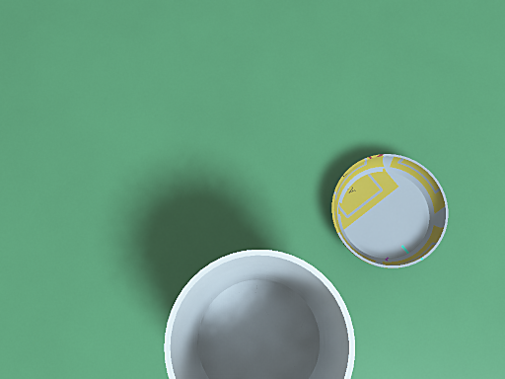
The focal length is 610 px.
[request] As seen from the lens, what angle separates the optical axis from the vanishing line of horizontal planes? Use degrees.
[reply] 77
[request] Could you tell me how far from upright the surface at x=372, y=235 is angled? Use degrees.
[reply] 90
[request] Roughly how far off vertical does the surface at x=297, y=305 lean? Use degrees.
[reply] 90
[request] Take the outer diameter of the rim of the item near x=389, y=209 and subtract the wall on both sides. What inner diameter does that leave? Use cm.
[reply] 6
